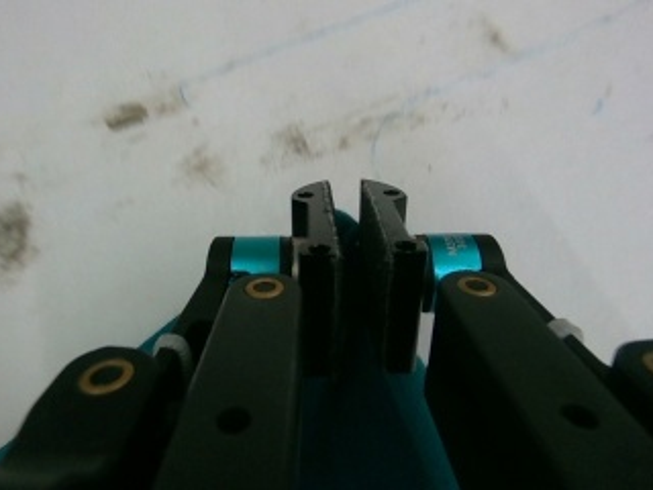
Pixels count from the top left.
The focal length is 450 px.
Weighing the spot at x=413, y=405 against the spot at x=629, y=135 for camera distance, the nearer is the spot at x=413, y=405.
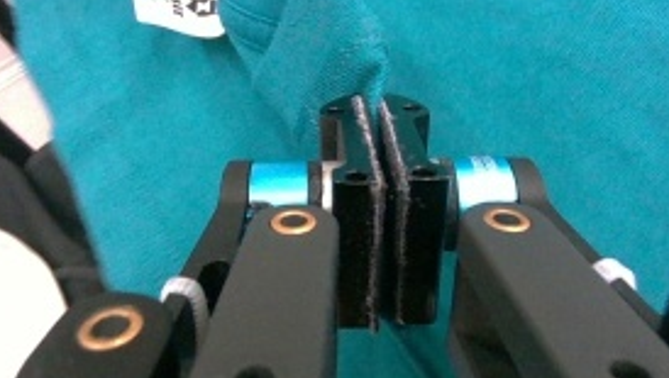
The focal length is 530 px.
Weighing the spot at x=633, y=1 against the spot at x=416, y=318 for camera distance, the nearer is the spot at x=416, y=318.
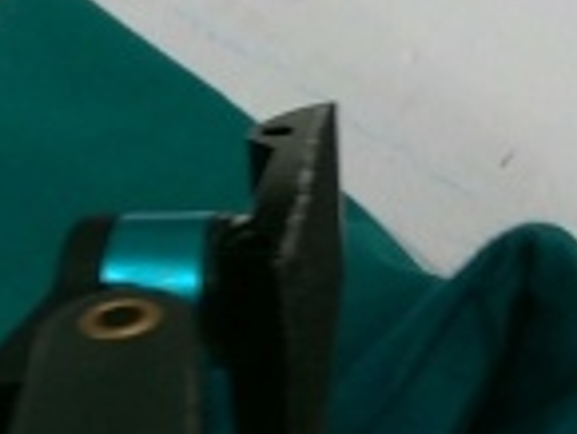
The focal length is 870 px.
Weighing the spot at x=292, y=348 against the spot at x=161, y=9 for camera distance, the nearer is the spot at x=292, y=348.
